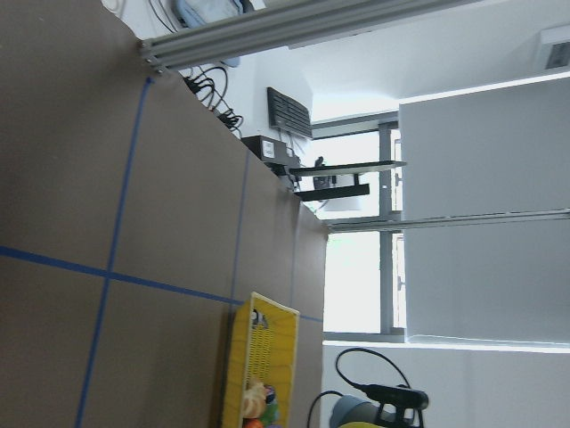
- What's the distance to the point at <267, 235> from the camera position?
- roughly 117.4 centimetres
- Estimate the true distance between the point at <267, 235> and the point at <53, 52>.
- roughly 73.0 centimetres
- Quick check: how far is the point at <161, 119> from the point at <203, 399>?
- roughly 55.4 centimetres
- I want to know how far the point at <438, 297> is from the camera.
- roughly 268.5 centimetres
